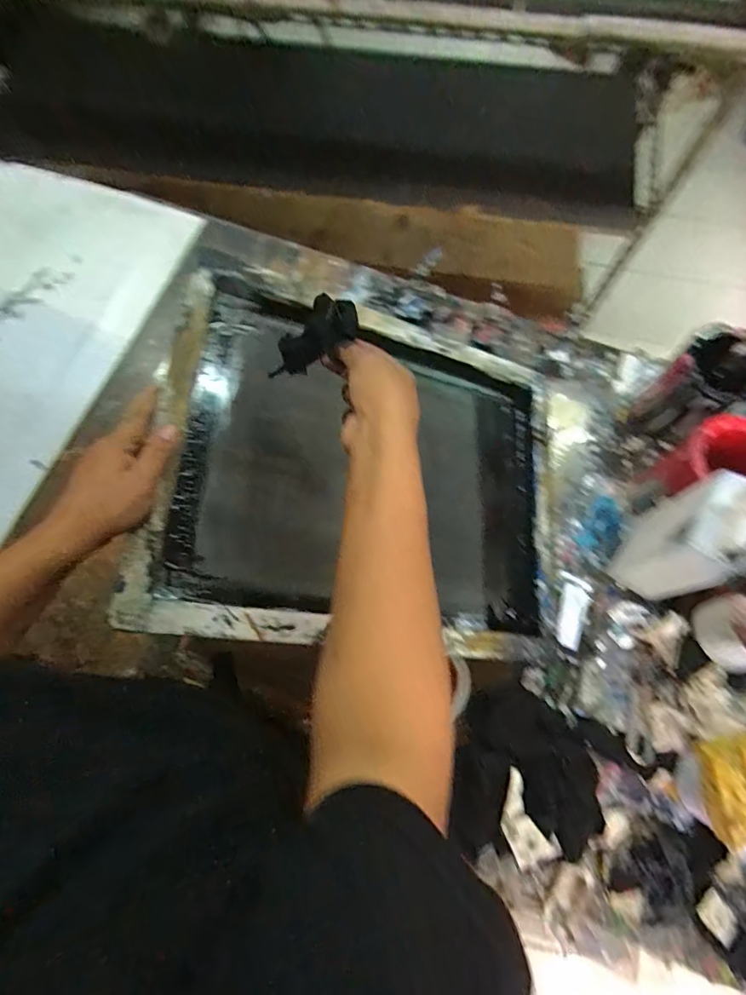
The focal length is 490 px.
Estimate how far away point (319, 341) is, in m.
0.45
